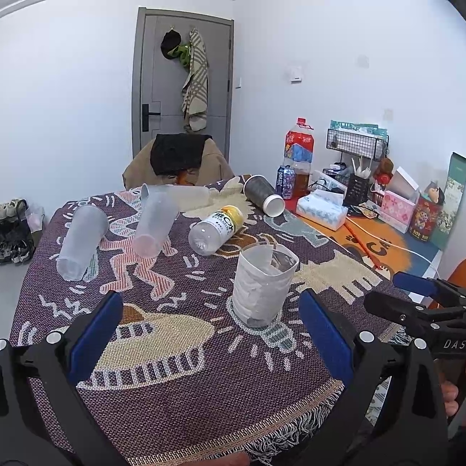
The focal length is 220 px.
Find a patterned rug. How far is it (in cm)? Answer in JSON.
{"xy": [184, 384], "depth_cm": 19.9}
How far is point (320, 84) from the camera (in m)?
0.919
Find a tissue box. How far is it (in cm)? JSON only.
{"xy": [395, 211], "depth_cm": 57.6}
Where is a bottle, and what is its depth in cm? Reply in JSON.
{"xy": [206, 237], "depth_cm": 40.5}
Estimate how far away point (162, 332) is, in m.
0.263
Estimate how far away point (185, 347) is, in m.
0.245
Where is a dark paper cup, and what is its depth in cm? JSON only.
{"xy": [258, 190], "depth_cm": 61.8}
